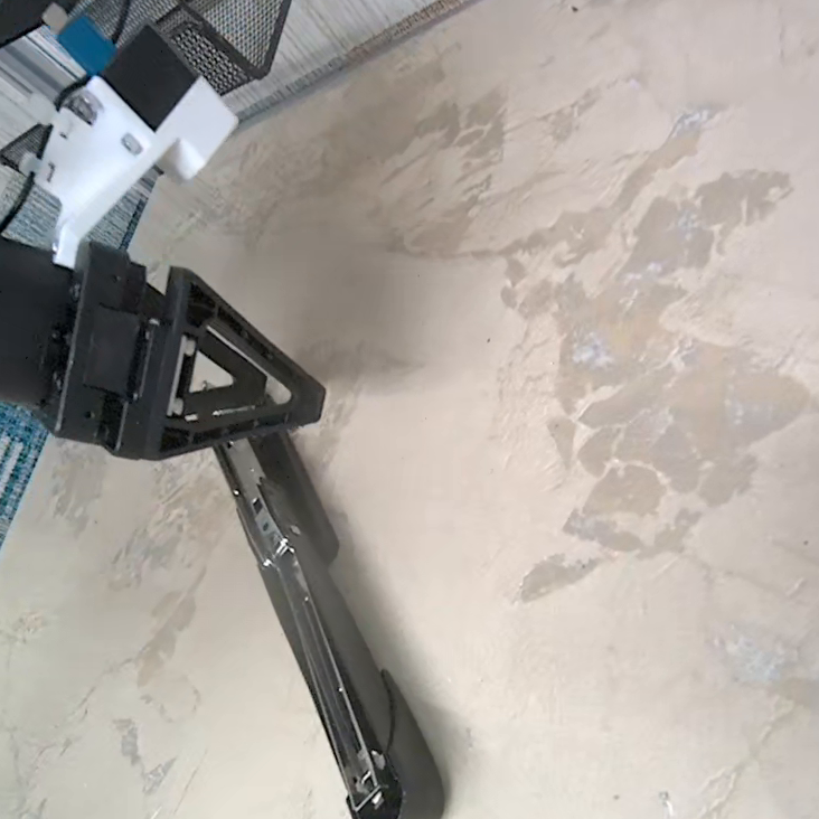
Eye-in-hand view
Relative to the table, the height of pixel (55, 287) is 151 mm.
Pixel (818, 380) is 0 mm above the table.
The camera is 225 mm above the table.
